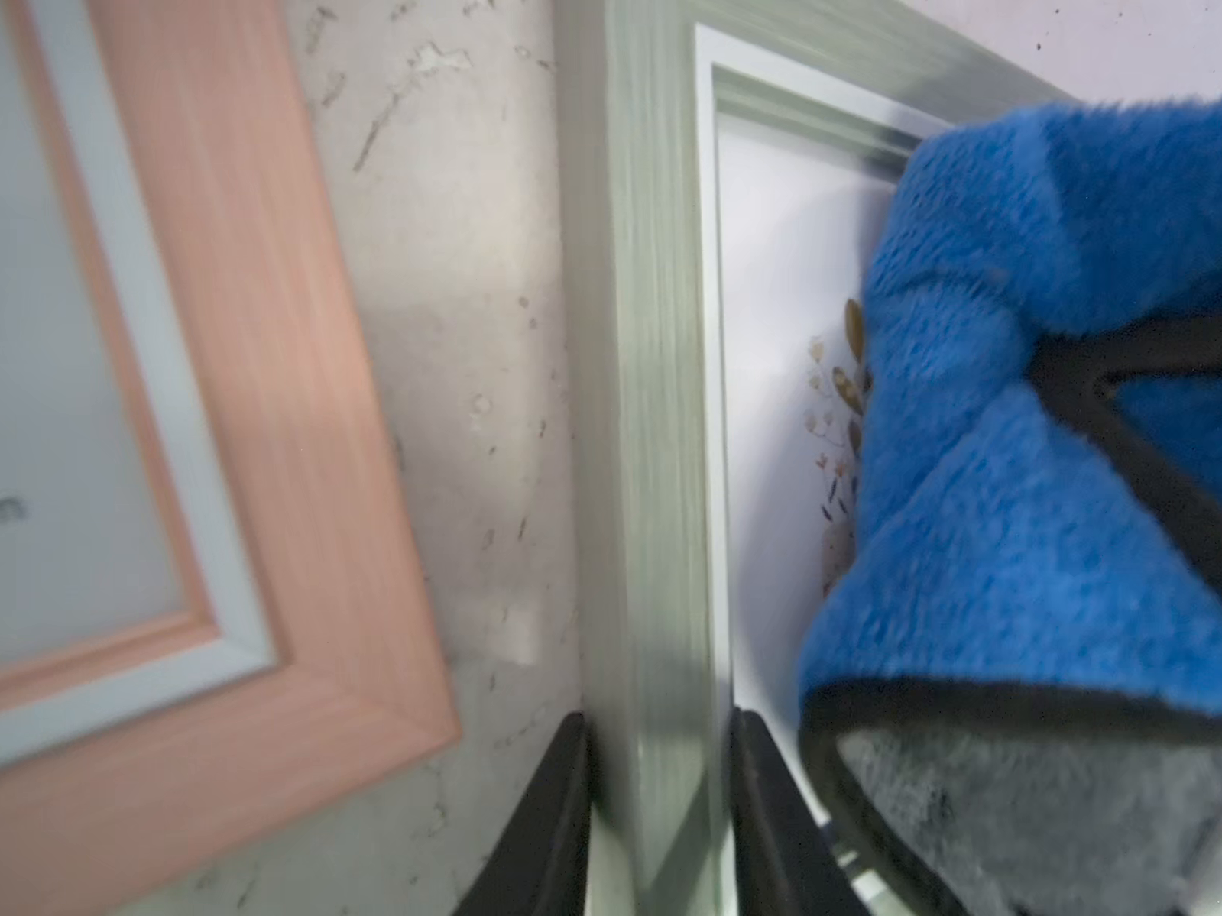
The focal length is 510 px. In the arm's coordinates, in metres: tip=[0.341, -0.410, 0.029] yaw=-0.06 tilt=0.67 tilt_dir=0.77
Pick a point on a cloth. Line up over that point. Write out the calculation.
Cloth: at (1055, 515)
Where the gripper would land: (670, 740)
Gap right in the image ≈ 0.050 m
Gap up in the image ≈ 0.040 m
Image right, in the arm's axes = (cos(yaw), sin(yaw)) = (cos(-0.06), sin(-0.06)) = (0.998, -0.060)
Image up, in the arm's axes = (-sin(yaw), cos(yaw)) = (0.060, 0.998)
Move = gap right × image right + gap up × image up = 0.050 × (0.998, -0.060) + 0.040 × (0.060, 0.998) = (0.052, 0.037) m
Goal = tip + move = (0.341, -0.410) + (0.052, 0.037) = (0.393, -0.373) m
Distance to move = √(0.052² + 0.037²) = 0.064 m
Already lined up (within 0.02 m)? 0.064 ≥ 0.02, so no
